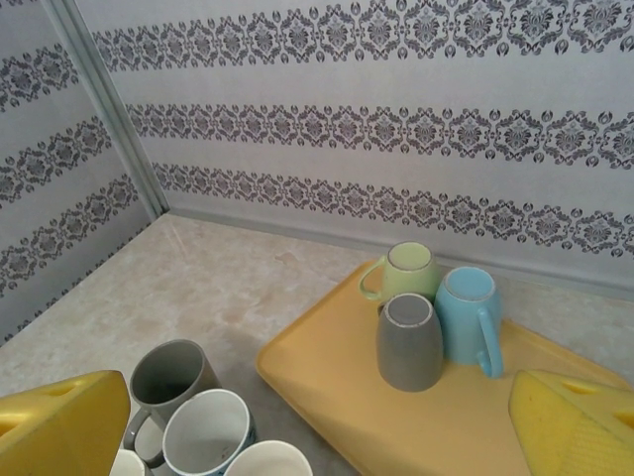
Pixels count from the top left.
From the viewpoint of someone facing the lens, which side is the green mug located at <411, 271> on when compared to the dark grey mug located at <173, 381>, right or left? Answer: left
To bring the green mug located at <411, 271> into the middle of the view after focusing on the dark grey mug located at <173, 381>, should I tell the operator to pan right or left? Answer: right
